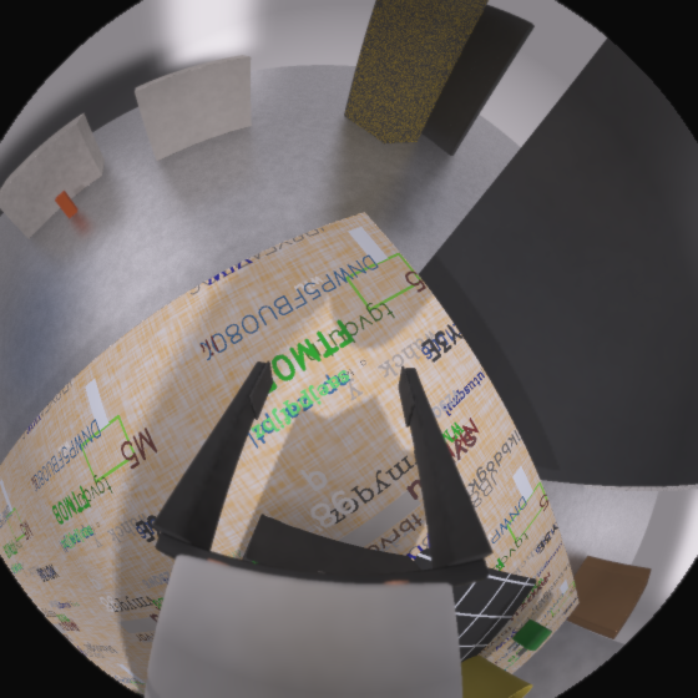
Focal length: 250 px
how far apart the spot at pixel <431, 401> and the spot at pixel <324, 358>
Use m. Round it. roughly 0.09 m
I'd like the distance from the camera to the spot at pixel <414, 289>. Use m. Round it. roughly 0.21 m
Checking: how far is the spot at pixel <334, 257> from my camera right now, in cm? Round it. roughly 20 cm
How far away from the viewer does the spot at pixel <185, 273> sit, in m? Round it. roughly 0.86 m
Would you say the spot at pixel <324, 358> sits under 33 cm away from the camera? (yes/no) yes
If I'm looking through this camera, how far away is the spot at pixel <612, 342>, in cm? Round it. roughly 26 cm
